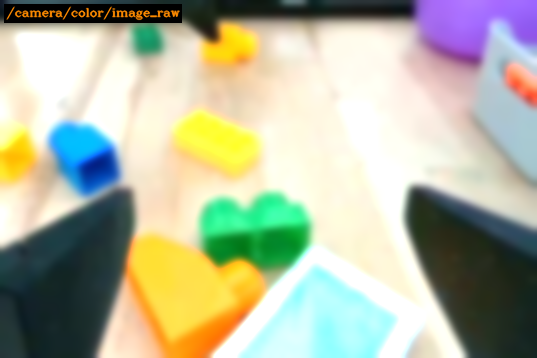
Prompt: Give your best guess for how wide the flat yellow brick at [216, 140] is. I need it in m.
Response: 0.036

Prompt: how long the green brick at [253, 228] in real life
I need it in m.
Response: 0.063

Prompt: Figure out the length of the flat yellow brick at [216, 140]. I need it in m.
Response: 0.068

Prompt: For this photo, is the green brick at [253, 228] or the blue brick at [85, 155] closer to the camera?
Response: green brick

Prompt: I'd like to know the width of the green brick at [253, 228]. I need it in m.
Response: 0.040

